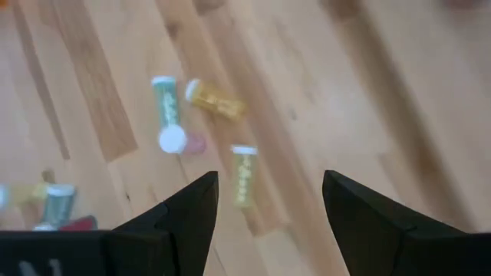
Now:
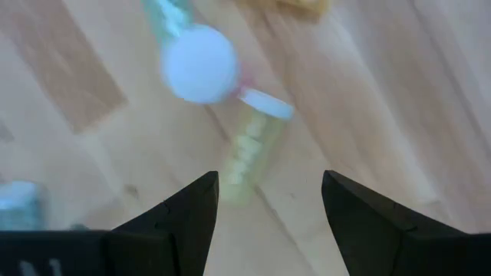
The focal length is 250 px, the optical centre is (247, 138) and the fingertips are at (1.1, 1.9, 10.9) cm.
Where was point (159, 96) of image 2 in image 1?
[156, 148]
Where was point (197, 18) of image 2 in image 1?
[180, 115]
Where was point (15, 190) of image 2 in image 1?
[64, 188]
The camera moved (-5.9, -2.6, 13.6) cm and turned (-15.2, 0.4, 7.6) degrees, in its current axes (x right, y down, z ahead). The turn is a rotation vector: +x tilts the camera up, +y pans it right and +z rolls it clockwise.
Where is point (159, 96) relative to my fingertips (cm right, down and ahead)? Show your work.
Same point in image 1: (156, 148)
Lens distortion: small
With the camera's turn undone = (156, 148) rotated by (15.2, -0.4, -7.6) degrees = (150, 93)
Shift in x = 150 − 159 = -9 px, too small to triangulate
Estimated depth ≈ 15.3 cm
Right of the camera = (x − centre x) × depth / focal length = (159 − 247) × 15.3 / 250 = -5.4 cm
Down from the camera = (y − centre y) × depth / focal length = (96 − 138) × 15.3 / 250 = -2.6 cm
Offset = (right, down, depth) − fingertips = (-5.4, -2.6, 15.3) − (1.1, 1.9, 10.9) = (-6.5, -4.5, 4.4) cm
Is that point where the fingertips would close? no
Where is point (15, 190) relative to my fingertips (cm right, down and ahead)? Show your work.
Same point in image 1: (64, 188)
Lens distortion: small
With the camera's turn undone = (64, 188) rotated by (15.2, -0.4, -7.6) degrees = (70, 145)
Shift in x = 70 − 15 = 55 px
Pixels from centre = 70 − 247 = -177 px
Depth = (focal length × move right − pixels from centre × move ahead) / shift = (250 × (-5.9) − (-177) × 13.6) / 55 = (-1475 − (-2407.2)) / 55 = 932.2 / 55 = 16.9 cm
Right of the camera ≈ -15.9 cm
Down from the camera ≈ 3.5 cm
Offset = (right, down, depth) − fingertips = (-15.9, 3.5, 16.9) − (1.1, 1.9, 10.9) = (-17.0, 1.6, 6.0) cm
Is that point where the fingertips would close? no
